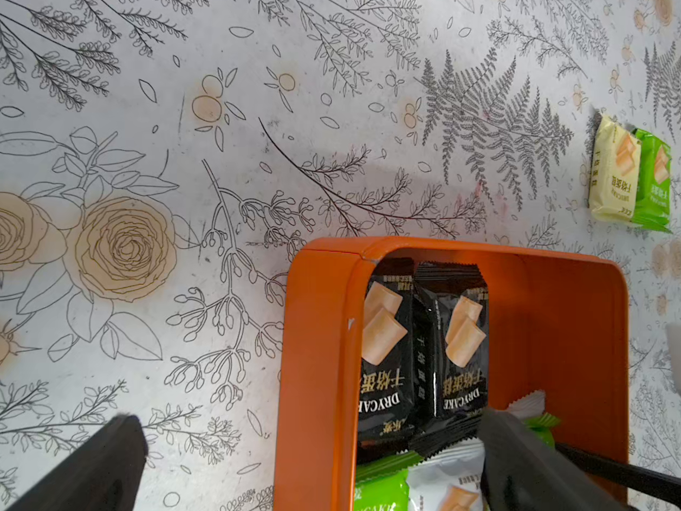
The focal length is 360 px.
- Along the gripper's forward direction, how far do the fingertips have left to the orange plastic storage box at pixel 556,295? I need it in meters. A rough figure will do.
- 0.13 m.
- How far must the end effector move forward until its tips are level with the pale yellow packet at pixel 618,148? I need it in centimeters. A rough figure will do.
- 22 cm.
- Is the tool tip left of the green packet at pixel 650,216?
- Yep.
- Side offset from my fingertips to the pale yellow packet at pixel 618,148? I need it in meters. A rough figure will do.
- 0.25 m to the right.
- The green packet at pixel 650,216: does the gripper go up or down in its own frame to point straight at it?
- Down.
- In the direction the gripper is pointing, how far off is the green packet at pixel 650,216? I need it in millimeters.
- 217 mm.
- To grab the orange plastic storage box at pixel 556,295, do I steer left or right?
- Right.
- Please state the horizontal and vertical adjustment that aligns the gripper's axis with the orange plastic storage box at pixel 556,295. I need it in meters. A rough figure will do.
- 0.16 m to the right; 0.06 m down.
